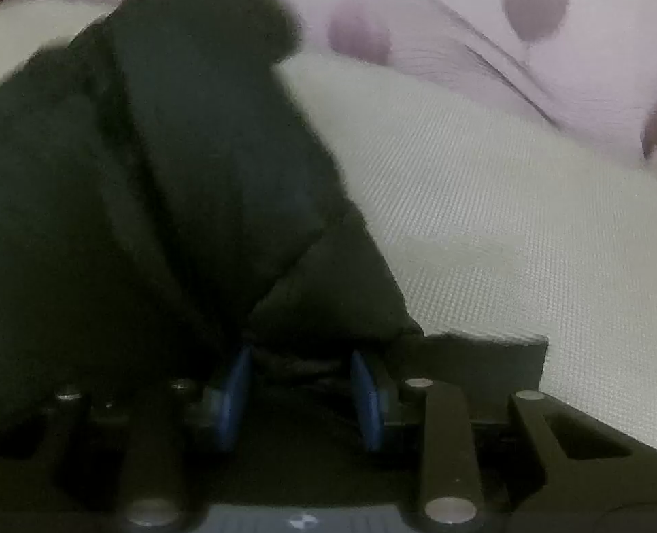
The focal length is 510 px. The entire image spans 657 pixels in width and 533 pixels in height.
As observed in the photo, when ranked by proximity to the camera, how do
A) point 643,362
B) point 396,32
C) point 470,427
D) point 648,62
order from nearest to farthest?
1. point 470,427
2. point 643,362
3. point 648,62
4. point 396,32

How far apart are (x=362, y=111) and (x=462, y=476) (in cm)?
36.4

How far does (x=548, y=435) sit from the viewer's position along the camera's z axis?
0.071 m

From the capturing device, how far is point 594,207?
1.140 feet

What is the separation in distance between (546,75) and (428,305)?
0.259 m

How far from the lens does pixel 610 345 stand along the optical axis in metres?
0.264

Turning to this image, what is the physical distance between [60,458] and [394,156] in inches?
12.78

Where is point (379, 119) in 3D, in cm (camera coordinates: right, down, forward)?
(4.1, -11.6, 38.7)

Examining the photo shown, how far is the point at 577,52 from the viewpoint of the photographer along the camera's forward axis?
14.18 inches

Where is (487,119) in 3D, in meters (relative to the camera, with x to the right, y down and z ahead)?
(0.138, -0.125, 0.407)

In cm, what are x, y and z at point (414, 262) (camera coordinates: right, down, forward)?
(5.0, -0.2, 28.9)

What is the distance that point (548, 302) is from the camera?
280 mm

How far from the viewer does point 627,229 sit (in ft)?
1.104

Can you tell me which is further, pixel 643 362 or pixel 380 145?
pixel 380 145

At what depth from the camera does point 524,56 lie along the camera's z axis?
15.17 inches

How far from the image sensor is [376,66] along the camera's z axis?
0.448m

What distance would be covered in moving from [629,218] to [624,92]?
0.115 meters

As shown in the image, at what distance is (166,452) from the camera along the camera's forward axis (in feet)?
0.222

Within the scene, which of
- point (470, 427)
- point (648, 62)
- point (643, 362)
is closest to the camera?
point (470, 427)

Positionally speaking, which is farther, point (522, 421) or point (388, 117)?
point (388, 117)

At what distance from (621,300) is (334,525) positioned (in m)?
0.301

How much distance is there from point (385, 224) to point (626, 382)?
0.175m
